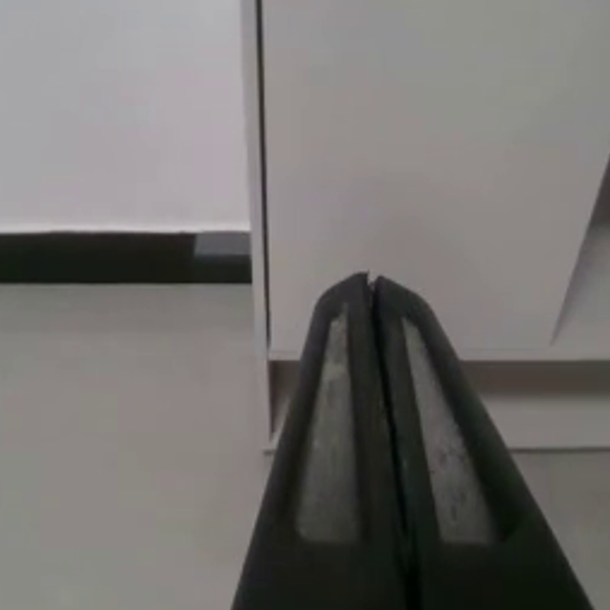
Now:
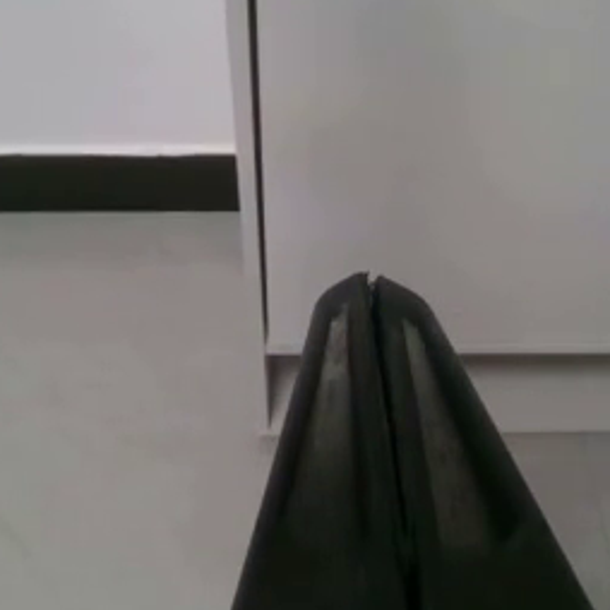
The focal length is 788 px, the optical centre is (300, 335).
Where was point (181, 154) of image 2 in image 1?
[199, 231]
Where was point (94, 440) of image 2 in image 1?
[121, 456]
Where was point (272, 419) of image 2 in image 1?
[273, 433]
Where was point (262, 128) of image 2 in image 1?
[267, 150]
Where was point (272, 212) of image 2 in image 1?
[275, 231]
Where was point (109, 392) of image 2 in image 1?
[134, 419]
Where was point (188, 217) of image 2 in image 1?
[203, 289]
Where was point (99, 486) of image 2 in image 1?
[124, 492]
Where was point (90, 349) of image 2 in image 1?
[118, 386]
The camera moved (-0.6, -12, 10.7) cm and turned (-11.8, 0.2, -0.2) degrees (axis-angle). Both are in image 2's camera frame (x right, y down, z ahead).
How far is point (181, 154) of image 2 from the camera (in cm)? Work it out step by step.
Same point in image 1: (199, 231)
Lens distortion: small
Corrected for the turn = (199, 231) rotated by (11.8, -0.2, 0.2) degrees = (192, 58)
Parallax in y = 58 - 154 = -96 px
Pixels from centre = 58 - 335 = -277 px
Depth = (focal length × move down - pixels from centre × move ahead) / parallax = (788 × (-12) - (-277) × 10.7) / (-96) = (-9456 - (-2963.9)) / (-96) = -6492.1 / (-96) = 67.6 cm
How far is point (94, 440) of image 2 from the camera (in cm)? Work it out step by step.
Same point in image 1: (121, 456)
Lens distortion: small
Corrected for the turn = (121, 456) rotated by (11.8, -0.2, 0.2) degrees = (120, 292)
Parallax in y = 292 - 440 = -148 px
Pixels from centre = 292 - 335 = -43 px
Depth = (focal length × move down - pixels from centre × move ahead) / parallax = (788 × (-12) - (-43) × 10.7) / (-148) = (-9456 - (-460.1)) / (-148) = -8995.9 / (-148) = 60.8 cm
